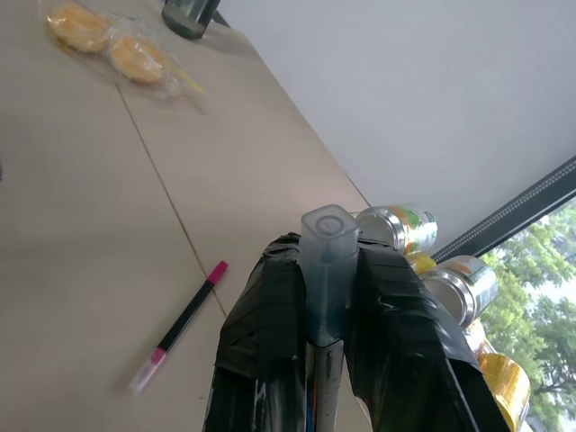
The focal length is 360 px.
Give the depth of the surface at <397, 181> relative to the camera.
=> 72.1 cm or so.
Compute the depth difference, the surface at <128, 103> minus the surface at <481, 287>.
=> Approximately 10.1 cm.
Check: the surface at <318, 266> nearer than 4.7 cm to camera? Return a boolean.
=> False
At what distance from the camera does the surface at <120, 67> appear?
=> Roughly 40.9 cm.
